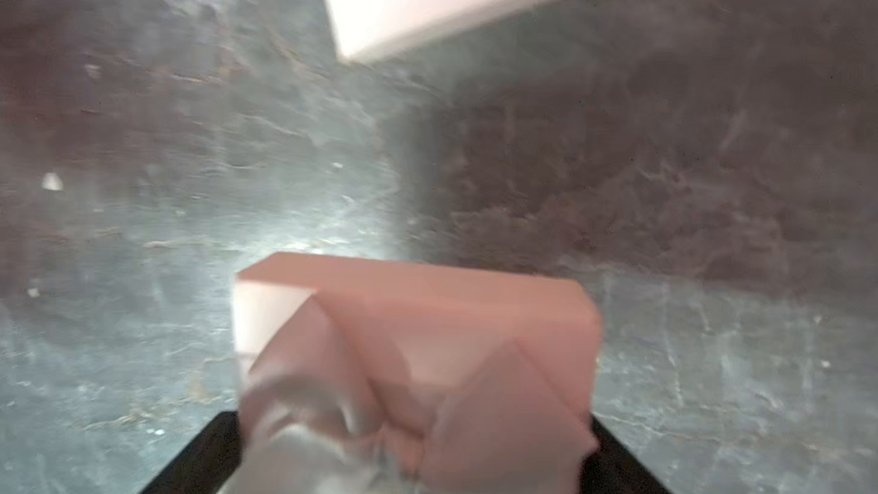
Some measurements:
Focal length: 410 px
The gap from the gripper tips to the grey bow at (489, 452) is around 1 in.
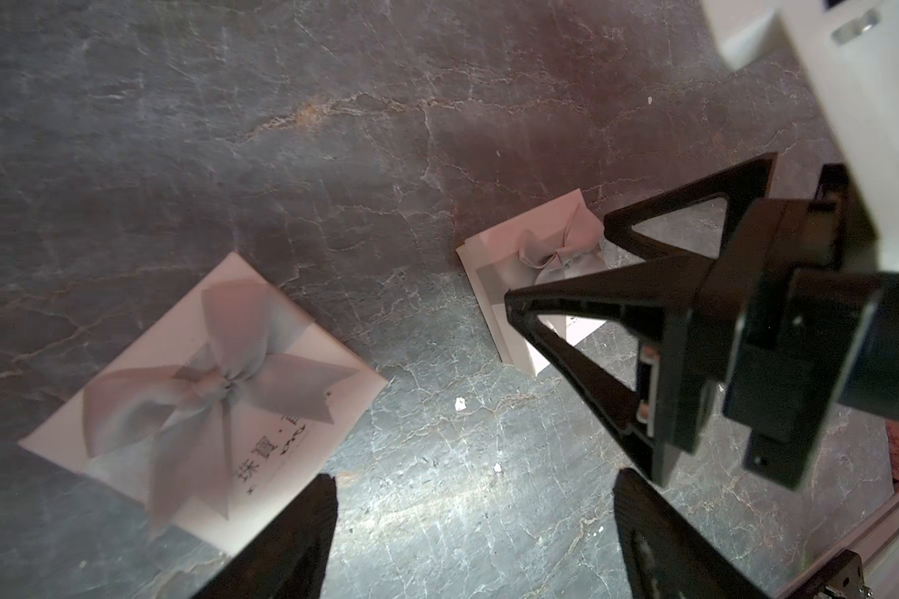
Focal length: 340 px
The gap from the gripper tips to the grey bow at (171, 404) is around 4 in.
